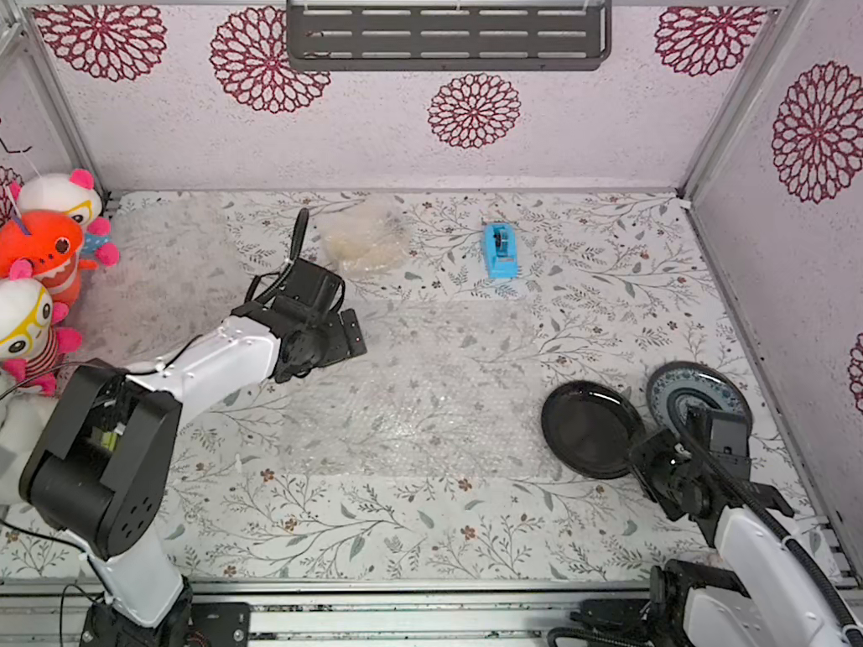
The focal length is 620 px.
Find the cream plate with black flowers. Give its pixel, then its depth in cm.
(362, 234), 111.7 cm
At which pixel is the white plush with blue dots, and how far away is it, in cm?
(75, 191), 95.8 cm
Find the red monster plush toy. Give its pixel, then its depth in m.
(59, 267), 0.929 m
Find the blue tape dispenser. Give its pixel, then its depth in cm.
(501, 237), 110.9 cm
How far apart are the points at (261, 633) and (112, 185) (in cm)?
87.6
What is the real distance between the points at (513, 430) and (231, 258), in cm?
57.1
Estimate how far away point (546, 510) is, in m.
0.86
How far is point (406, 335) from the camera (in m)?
1.03
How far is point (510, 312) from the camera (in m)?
1.06
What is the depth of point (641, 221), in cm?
120.2
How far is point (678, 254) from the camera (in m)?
1.15
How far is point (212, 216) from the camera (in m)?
1.20
